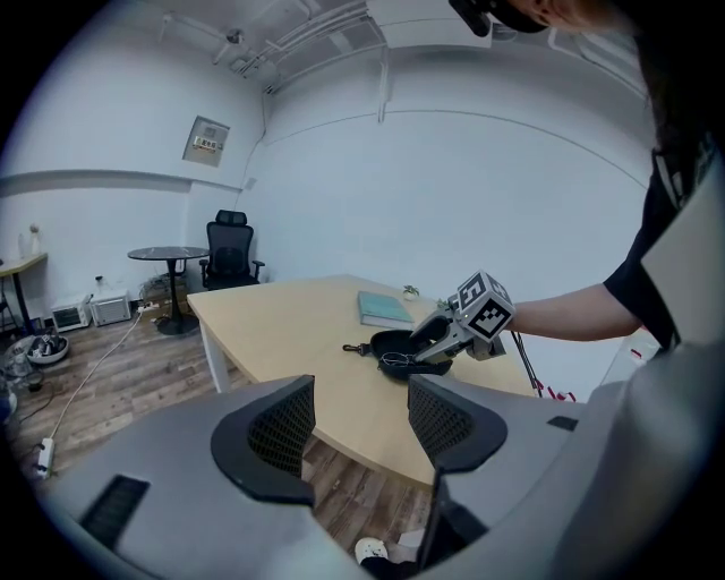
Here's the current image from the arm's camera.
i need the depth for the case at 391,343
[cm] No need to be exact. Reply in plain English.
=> The case at 391,343 appears at a camera distance of 39 centimeters.
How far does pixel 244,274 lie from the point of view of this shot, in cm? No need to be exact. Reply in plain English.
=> The camera is separated from pixel 244,274 by 177 centimeters.
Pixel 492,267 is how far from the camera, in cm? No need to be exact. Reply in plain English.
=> Pixel 492,267 has a depth from the camera of 91 centimeters.
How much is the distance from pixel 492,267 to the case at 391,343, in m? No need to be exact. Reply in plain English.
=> The actual distance between pixel 492,267 and the case at 391,343 is close to 0.94 meters.
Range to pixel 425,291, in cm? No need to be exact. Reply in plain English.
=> In camera coordinates, pixel 425,291 has a depth of 112 centimeters.
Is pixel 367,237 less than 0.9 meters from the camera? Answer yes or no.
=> No
